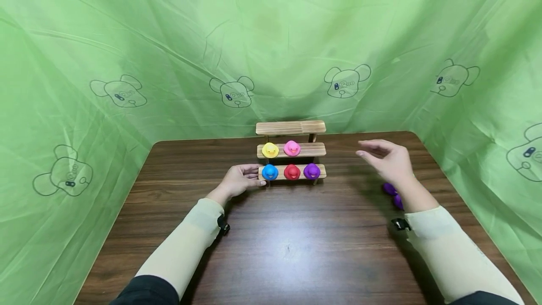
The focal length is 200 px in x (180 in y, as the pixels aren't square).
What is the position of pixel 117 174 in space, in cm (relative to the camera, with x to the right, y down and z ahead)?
(-44.8, 7.2, 57.1)

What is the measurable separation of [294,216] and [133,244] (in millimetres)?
441

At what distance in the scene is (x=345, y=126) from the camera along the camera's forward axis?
27.99 inches

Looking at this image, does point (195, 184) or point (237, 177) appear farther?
point (195, 184)

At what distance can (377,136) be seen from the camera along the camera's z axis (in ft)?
2.535

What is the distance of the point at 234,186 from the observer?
506 mm

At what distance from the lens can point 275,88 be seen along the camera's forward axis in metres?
0.538

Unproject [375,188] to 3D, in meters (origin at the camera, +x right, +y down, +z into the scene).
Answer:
(0.308, 0.122, 0.591)

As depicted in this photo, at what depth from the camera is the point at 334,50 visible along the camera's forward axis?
0.459 meters

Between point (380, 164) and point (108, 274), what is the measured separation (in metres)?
0.723

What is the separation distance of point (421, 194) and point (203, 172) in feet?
1.969

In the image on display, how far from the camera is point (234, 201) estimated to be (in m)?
0.587

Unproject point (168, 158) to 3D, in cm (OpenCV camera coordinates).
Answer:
(-37.4, 2.5, 71.1)

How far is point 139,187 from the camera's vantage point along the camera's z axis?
2.084 feet

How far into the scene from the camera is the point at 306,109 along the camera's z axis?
2.079 feet

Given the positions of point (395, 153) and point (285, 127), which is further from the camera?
point (285, 127)

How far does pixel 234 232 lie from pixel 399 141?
682 millimetres

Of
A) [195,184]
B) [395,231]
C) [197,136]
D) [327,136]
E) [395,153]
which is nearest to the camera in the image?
[395,153]

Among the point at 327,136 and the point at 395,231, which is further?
the point at 327,136

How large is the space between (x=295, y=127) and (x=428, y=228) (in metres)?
0.386

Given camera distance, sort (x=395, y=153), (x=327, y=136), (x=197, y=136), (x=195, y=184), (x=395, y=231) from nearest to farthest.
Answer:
1. (x=395, y=153)
2. (x=395, y=231)
3. (x=195, y=184)
4. (x=197, y=136)
5. (x=327, y=136)

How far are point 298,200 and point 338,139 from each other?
334 mm

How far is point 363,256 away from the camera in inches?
18.81
